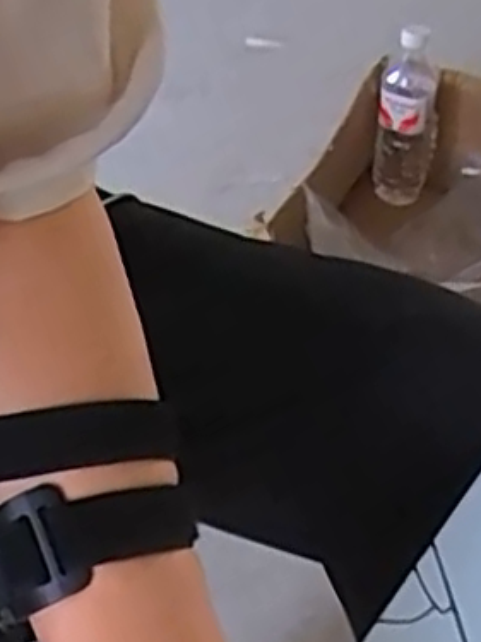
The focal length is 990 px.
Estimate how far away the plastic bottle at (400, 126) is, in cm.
123.6
